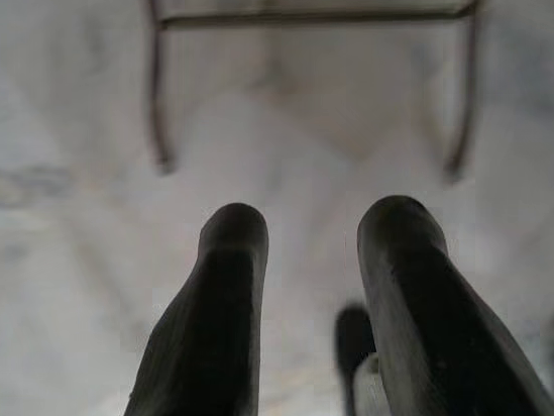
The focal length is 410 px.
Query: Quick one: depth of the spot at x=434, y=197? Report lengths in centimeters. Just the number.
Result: 59.7
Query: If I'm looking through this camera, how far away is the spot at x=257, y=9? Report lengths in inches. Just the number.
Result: 28.5
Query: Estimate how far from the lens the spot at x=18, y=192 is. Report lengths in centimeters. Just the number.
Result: 72.8
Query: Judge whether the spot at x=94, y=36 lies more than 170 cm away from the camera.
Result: no
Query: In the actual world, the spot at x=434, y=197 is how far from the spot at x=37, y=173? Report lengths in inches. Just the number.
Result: 26.8
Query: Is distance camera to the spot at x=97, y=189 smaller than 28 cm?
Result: no
